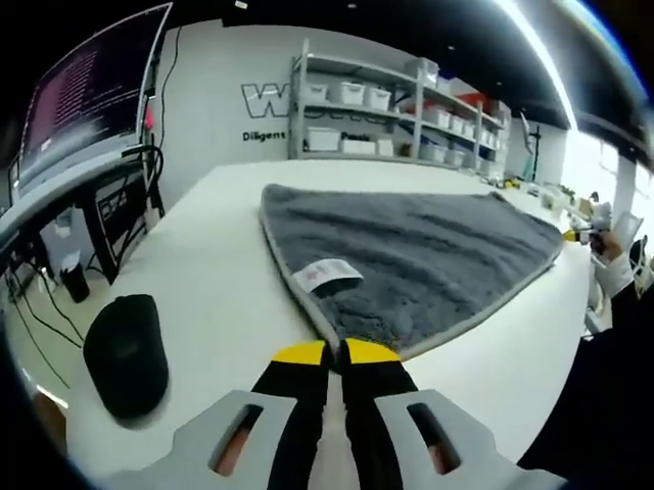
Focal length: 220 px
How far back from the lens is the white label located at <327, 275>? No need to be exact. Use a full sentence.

The range from the camera to the white label located at <327, 275> is 0.17 metres.

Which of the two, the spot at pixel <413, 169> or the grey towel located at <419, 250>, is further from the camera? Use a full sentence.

Between the spot at pixel <413, 169> and the grey towel located at <419, 250>, the more distant from the lens is the spot at pixel <413, 169>.

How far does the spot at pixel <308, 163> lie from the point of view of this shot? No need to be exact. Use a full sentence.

The camera's distance to the spot at pixel <308, 163> comes out to 0.90 metres.

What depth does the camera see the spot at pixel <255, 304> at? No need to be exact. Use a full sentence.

The spot at pixel <255, 304> appears at a camera distance of 0.15 metres.

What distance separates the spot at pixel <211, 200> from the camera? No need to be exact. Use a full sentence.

From the lens, the spot at pixel <211, 200> is about 0.39 metres away.

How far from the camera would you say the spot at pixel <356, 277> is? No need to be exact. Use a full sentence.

From where the picture was taken, the spot at pixel <356, 277> is about 0.17 metres away.

